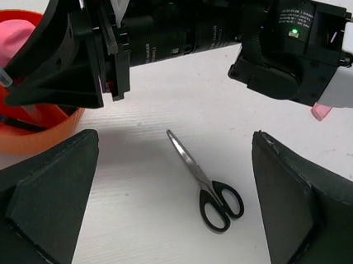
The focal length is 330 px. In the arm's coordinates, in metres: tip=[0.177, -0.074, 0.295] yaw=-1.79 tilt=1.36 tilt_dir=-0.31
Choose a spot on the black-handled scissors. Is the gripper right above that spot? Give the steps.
Black-handled scissors: at (204, 181)
Where the gripper would land: (91, 211)
Gap right in the picture ≈ 0.147 m
Gap up in the picture ≈ 0.047 m
Picture right, in the arm's axes = (cos(yaw), sin(yaw)) = (cos(-1.79), sin(-1.79)) = (-0.217, -0.976)
Picture up, in the arm's axes = (-sin(yaw), cos(yaw)) = (0.976, -0.217)
Move = gap right × picture right + gap up × picture up = 0.147 × (-0.217, -0.976) + 0.047 × (0.976, -0.217) = (0.014, -0.154) m
Goal = tip + move = (0.177, -0.074) + (0.014, -0.154) = (0.191, -0.228) m
Length of the move = √(0.014² + (-0.154)²) = 0.155 m
Lined up (within 0.02 m)? 0.155 ≥ 0.02, so no
